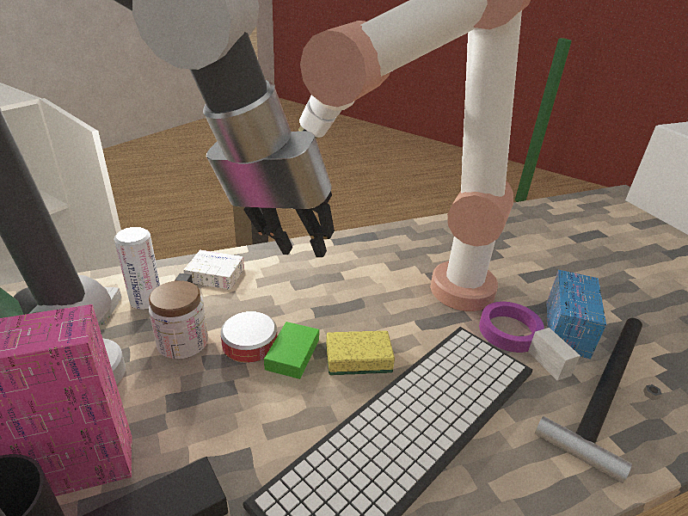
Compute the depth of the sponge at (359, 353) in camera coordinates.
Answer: ~726 millimetres
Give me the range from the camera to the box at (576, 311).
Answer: ~762 millimetres
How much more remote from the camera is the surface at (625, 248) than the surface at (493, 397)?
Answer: ~390 millimetres
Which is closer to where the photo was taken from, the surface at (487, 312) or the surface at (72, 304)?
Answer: the surface at (72, 304)
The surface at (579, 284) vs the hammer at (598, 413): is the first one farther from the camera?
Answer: yes
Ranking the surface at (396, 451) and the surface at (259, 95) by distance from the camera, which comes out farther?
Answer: the surface at (396, 451)
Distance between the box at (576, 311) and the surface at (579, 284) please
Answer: ~80 millimetres
